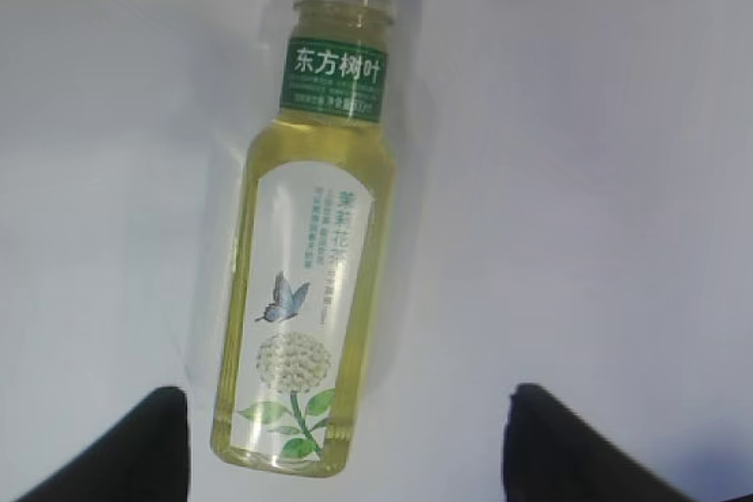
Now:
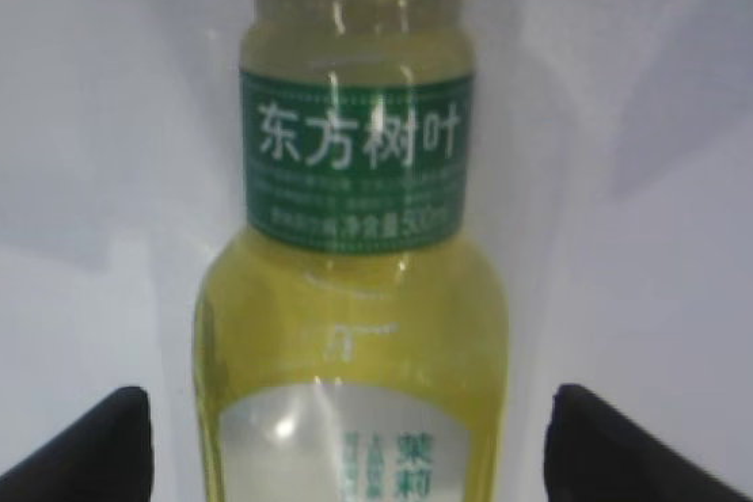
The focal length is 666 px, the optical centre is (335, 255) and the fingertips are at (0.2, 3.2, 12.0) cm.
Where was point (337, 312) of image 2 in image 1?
[319, 136]
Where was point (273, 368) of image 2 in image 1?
[287, 156]
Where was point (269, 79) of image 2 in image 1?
[303, 38]
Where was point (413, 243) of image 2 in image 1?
[355, 115]
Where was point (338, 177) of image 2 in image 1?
[327, 78]
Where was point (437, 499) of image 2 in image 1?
[354, 231]
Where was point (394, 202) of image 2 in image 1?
[349, 94]
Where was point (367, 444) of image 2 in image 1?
[325, 194]
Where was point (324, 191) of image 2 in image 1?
[321, 84]
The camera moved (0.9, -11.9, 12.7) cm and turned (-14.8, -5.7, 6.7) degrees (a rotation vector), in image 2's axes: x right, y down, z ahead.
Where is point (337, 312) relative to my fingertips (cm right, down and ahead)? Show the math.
Match in image 1: (319, 136)
Lens distortion: small
Without the rotation = (319, 136) rotated by (14.8, 5.7, -6.7) degrees = (361, -56)
Shift in y = -56 − 312 = -368 px
Pixels from centre = -56 − 255 = -311 px
Depth = (focal length × move down − pixels from centre × move ahead) / shift = (666 × (-11.9) − (-311) × 12.7) / (-368) = (-7925.4 − (-3949.7)) / (-368) = -3975.7 / (-368) = 10.8 cm
Right of the camera = (x − centre x) × depth / focal length = (337 − 335) × 10.8 / 666 = 0.0 cm
Down from the camera = (y − centre y) × depth / focal length = (312 − 255) × 10.8 / 666 = 0.9 cm
From the fingertips = (right, down, depth) − fingertips = (0.0, 0.9, 10.8) − (0.2, 3.2, 12.0) = (-0.2, -2.3, -1.2) cm
Between the fingers? no
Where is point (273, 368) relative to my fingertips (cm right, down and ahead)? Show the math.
Match in image 1: (287, 156)
Lens distortion: small
Without the rotation = (287, 156) rotated by (14.8, 5.7, -6.7) degrees = (330, -27)
Shift in y = -27 − 368 = -395 px
Pixels from centre = -27 − 255 = -282 px
Depth = (focal length × move down − pixels from centre × move ahead) / shift = (666 × (-11.9) − (-282) × 12.7) / (-395) = (-7925.4 − (-3581.4)) / (-395) = -4344 / (-395) = 11.0 cm
Right of the camera = (x − centre x) × depth / focal length = (273 − 335) × 11.0 / 666 = -1.0 cm
Down from the camera = (y − centre y) × depth / focal length = (368 − 255) × 11.0 / 666 = 1.9 cm
From the fingertips = (right, down, depth) − fingertips = (-1.0, 1.9, 11.0) − (0.2, 3.2, 12.0) = (-1.2, -1.3, -1.0) cm
Between the fingers? maybe
